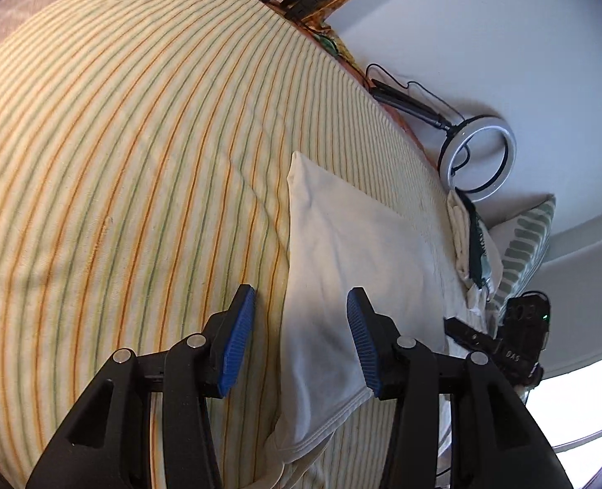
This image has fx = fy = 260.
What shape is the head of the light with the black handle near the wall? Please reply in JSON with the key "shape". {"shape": "ring"}
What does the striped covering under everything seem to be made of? Woven fabric
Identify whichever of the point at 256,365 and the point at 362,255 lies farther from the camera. The point at 362,255.
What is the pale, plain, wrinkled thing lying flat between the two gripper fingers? It is a piece of off-white cloth, perhaps a folded garment.
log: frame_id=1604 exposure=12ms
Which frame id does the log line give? Frame 1604
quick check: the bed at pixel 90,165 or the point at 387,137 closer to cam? The bed at pixel 90,165.
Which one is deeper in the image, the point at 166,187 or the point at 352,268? The point at 352,268.
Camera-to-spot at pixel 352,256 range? About 0.17 m.
